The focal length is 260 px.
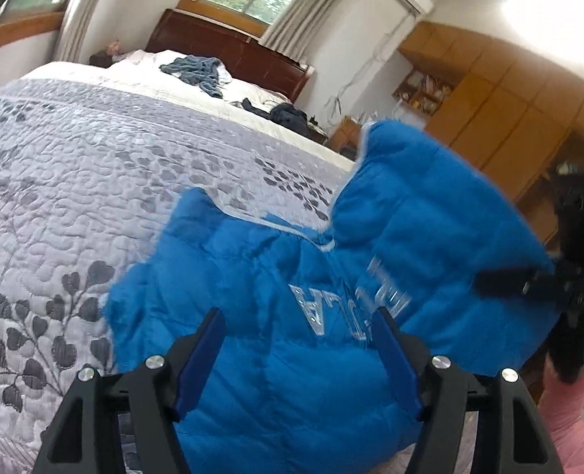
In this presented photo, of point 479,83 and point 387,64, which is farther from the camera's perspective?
point 387,64

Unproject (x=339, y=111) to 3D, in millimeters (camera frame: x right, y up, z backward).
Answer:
(598, 1634, -3012)

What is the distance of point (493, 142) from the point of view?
139.3cm

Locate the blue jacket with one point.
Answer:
[297,308]

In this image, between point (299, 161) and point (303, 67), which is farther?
point (303, 67)

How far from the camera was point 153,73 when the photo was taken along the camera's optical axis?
1.499m

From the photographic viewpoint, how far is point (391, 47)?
2.451 meters

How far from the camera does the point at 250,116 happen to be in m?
0.705

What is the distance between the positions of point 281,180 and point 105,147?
1.057ft

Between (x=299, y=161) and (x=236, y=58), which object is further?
(x=236, y=58)

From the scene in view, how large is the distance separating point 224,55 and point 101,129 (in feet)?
8.418

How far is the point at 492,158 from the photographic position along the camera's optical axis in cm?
140.5

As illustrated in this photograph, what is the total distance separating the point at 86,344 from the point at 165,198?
0.654 ft

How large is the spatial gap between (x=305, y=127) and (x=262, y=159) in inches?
20.89

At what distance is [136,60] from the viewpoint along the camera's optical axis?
1534 millimetres

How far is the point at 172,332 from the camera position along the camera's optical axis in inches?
6.04

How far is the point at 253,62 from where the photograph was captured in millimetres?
2288

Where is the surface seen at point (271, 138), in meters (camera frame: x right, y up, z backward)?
(-0.053, 0.250, -0.622)
